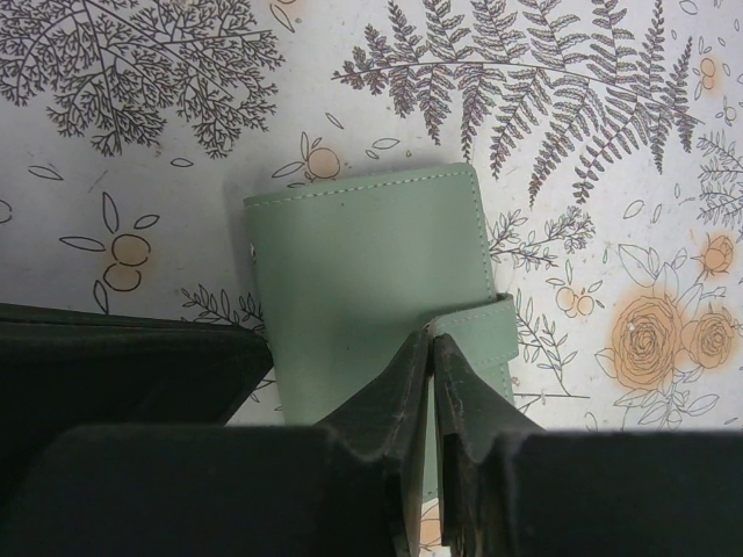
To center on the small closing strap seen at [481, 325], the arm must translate right.
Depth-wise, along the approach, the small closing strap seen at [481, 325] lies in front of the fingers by 13 millimetres.
